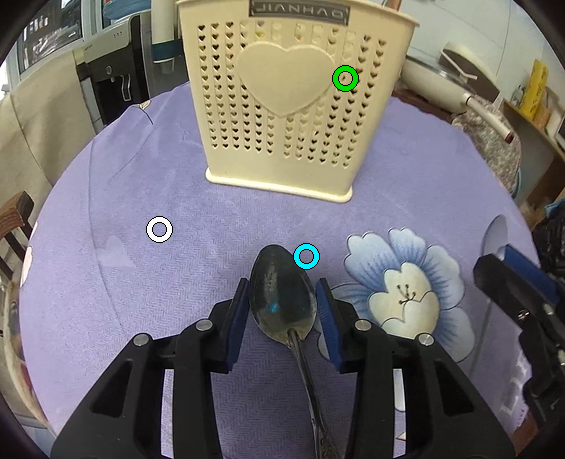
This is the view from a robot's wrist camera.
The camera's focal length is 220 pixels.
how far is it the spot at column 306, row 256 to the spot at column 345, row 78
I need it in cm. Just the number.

11.8

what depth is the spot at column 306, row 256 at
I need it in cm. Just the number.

14.8

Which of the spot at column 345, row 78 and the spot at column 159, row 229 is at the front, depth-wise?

spot at column 345, row 78

